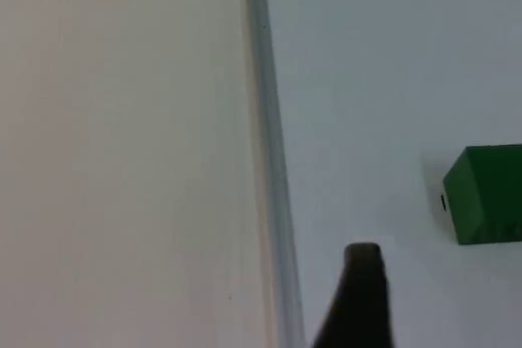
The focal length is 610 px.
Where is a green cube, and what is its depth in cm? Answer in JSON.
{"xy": [499, 193], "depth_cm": 37.7}
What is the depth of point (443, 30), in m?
0.51
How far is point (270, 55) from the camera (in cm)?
47.7
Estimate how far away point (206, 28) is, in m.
0.49
